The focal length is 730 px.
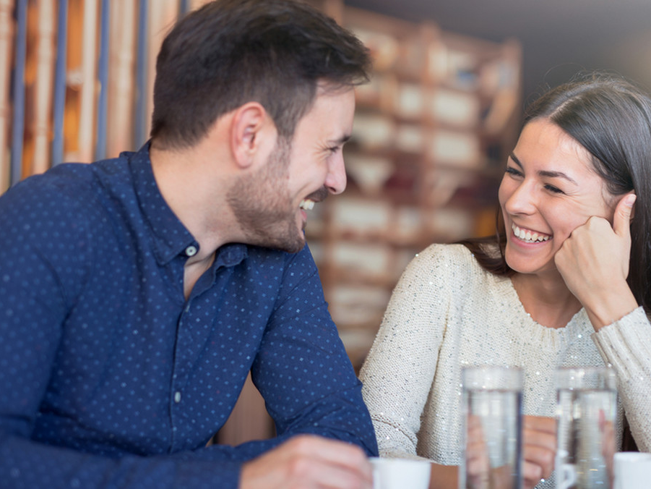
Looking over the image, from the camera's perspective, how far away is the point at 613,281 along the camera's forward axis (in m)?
1.35

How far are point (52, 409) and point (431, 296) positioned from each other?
807 mm

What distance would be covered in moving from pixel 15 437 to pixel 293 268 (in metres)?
0.58

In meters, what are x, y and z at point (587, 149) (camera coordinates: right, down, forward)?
(0.54, -0.19, 1.48)

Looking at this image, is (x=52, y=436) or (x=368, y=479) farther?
(x=52, y=436)

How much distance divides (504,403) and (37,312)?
0.55 meters

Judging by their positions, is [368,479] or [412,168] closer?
[368,479]

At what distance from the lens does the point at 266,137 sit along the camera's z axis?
1095 millimetres

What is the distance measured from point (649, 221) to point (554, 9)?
2.70 metres

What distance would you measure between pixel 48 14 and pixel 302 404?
1.88 m

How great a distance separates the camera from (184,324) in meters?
1.09

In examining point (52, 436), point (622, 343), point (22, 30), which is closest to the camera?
point (52, 436)

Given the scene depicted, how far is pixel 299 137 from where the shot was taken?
112 centimetres

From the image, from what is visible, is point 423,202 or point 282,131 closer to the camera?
point 282,131

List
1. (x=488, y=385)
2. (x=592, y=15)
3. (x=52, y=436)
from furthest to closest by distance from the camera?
1. (x=592, y=15)
2. (x=52, y=436)
3. (x=488, y=385)

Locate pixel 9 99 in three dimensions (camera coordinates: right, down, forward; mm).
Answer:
(-1042, -478, 2445)

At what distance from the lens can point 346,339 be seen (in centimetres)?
418

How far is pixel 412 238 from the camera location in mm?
4582

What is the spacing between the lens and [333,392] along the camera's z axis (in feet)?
3.85

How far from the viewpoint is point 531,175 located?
1512 millimetres

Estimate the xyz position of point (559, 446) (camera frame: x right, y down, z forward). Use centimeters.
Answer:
(27, 24, 85)

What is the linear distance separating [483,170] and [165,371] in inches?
160

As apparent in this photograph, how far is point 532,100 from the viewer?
5.86 feet
